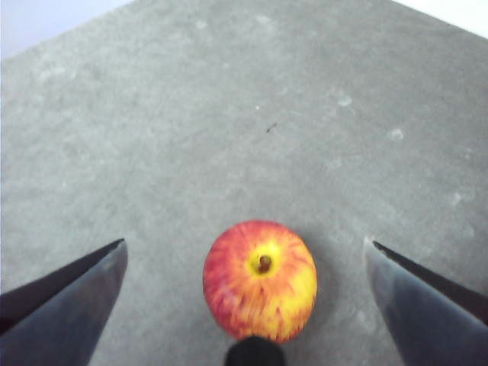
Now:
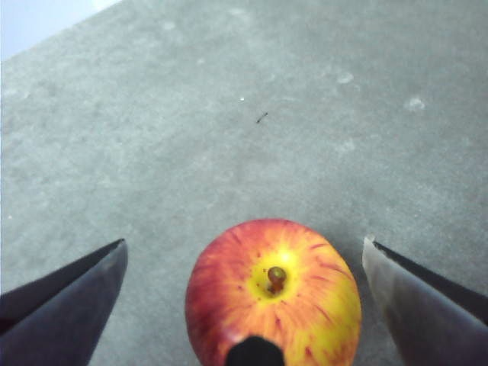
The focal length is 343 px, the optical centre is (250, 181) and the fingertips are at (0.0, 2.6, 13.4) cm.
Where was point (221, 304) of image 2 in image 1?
[228, 275]
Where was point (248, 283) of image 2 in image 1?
[246, 263]
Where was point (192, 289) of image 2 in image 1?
[209, 262]
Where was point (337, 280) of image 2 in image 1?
[303, 268]
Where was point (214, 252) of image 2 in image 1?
[226, 240]
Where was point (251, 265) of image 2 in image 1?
[249, 252]
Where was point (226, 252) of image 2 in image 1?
[234, 240]
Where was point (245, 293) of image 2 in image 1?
[243, 270]
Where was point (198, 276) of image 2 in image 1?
[214, 254]
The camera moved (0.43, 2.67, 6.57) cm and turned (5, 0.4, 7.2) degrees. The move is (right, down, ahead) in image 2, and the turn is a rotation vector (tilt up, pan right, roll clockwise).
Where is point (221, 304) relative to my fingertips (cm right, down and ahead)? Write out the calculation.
Same point in image 1: (228, 275)
Lens distortion: small
With the camera's turn undone = (228, 275) rotated by (-5, -0.4, -7.2) degrees = (239, 310)
Shift in x = 239 − 221 = 18 px
Pixels from centre = 239 − 250 = -11 px
Depth = (focal length × move right − pixels from centre × move ahead) ÷ shift = (343 × 0.43 − (-11) × 6.57) ÷ 18 = (147.49 − (-72.27)) ÷ 18 = 219.76 ÷ 18 = 12.2 cm
Right of the camera = (x − centre x) × depth ÷ focal length = (221 − 250) × 12.2 ÷ 343 = -1.0 cm
Down from the camera = (y − centre y) × depth ÷ focal length = (304 − 181) × 12.2 ÷ 343 = 4.4 cm
From the fingertips = (right, down, depth) − fingertips = (-1.0, 4.4, 12.2) − (0.0, 2.6, 13.4) = (-1.0, 1.8, -1.2) cm
Between the fingers? maybe
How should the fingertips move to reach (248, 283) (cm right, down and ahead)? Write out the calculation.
Same point in image 1: (246, 263)
Lens distortion: small, but the point shifts too little to triangulate reliably
Estimated depth ≈ 12.7 cm
Right of the camera = (x − centre x) × depth ÷ focal length = (248 − 250) × 12.7 ÷ 343 = -0.1 cm
Down from the camera = (y − centre y) × depth ÷ focal length = (283 − 181) × 12.7 ÷ 343 = 3.8 cm
From the fingertips = (right, down, depth) − fingertips = (-0.1, 3.8, 12.7) − (0.0, 2.6, 13.4) = (-0.1, 1.2, -0.7) cm
Between the fingers? yes
